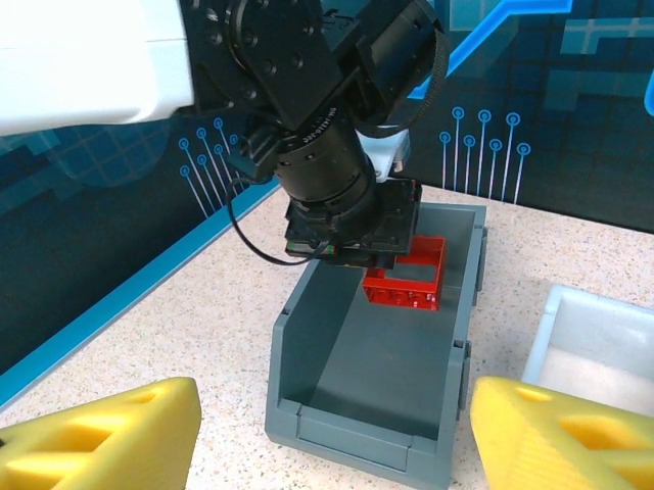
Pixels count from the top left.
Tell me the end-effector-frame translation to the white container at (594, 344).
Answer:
Right 9.5 inches, down 6.6 inches and forward 8.7 inches.
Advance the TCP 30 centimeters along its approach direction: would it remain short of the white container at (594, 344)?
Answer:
No.
